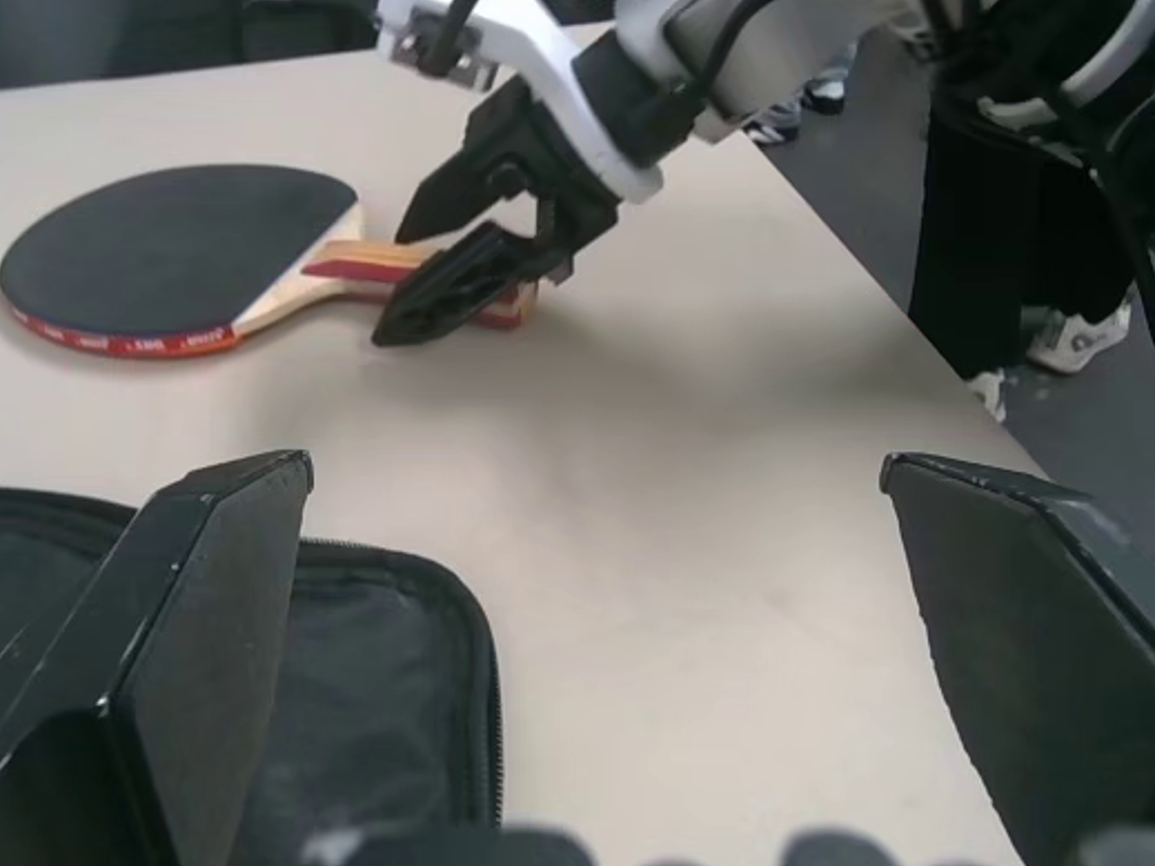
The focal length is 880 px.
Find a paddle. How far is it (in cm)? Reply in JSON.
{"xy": [174, 252], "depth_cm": 40.4}
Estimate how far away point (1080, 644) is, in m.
0.069
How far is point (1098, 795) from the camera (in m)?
0.067
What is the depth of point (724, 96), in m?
0.297
